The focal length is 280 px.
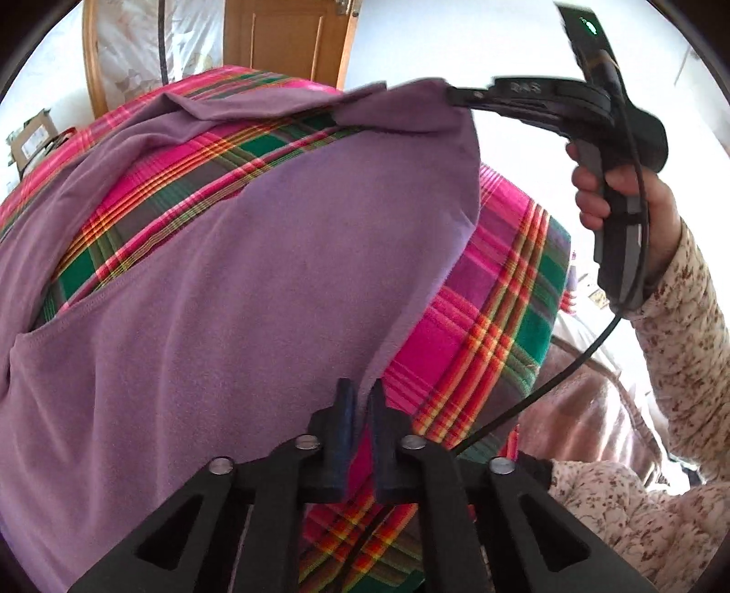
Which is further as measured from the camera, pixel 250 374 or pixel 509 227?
pixel 509 227

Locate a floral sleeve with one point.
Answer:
[685, 356]

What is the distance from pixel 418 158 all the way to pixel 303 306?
19.0 centimetres

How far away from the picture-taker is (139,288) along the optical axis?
132mm

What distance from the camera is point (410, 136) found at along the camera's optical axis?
0.808 feet

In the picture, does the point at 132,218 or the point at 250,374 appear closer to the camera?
the point at 250,374

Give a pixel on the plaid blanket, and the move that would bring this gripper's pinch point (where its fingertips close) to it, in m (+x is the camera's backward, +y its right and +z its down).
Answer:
(493, 319), offset (-0.043, 0.086, -0.031)

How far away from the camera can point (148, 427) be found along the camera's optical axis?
3.91 inches

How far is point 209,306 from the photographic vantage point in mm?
133

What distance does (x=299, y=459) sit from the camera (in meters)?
0.070

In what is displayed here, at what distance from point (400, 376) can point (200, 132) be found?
0.317 meters

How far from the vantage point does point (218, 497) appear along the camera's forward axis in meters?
0.053

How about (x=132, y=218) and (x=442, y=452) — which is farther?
(x=132, y=218)

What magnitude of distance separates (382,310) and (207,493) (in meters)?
0.122

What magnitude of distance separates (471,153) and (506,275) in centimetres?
13.6

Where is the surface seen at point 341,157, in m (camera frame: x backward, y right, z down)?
(-0.224, -0.020, -0.139)

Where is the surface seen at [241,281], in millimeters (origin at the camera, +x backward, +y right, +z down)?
(-145, -68, -18)

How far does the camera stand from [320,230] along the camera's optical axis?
175 millimetres

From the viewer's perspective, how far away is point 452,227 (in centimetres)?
19.9
